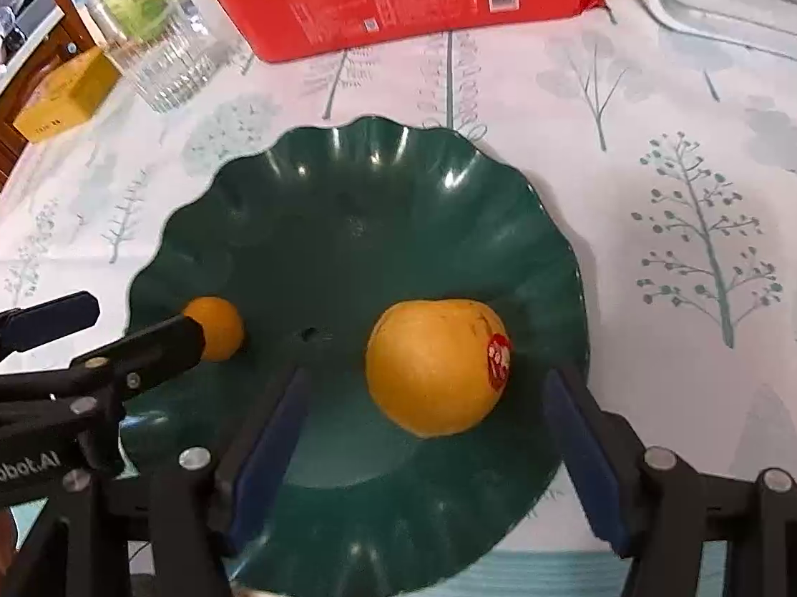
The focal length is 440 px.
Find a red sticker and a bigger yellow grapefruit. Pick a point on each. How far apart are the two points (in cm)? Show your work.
Red sticker: at (497, 346), depth ~ 14.8 cm
Bigger yellow grapefruit: at (438, 359), depth ~ 14.2 cm
Difference in the image plane ~ 2.1 cm
Depth difference = 14.8 - 14.2 = 0.6 cm
Straight-line distance = sqrt(difference in the image plane**2 + depth difference**2) = sqrt(2.1**2 + 0.6**2) = 2.2 cm
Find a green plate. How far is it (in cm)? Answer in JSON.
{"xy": [330, 227], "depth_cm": 22.9}
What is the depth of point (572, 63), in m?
0.266
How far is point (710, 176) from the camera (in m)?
0.208
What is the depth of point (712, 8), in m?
0.243
